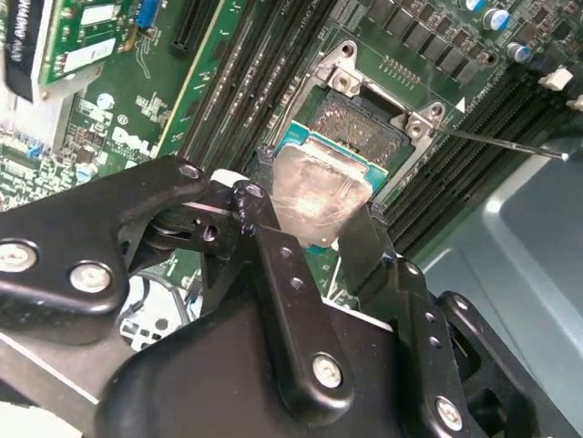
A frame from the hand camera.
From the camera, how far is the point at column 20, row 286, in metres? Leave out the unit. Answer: 0.053
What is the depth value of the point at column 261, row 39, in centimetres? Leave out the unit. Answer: 16.5
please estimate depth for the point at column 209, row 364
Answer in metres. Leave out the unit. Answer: 0.060
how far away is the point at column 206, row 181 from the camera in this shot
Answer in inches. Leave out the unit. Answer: 4.2
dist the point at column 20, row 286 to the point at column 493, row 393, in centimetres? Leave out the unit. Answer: 10.6
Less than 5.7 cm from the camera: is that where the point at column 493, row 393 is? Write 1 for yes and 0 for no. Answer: 0
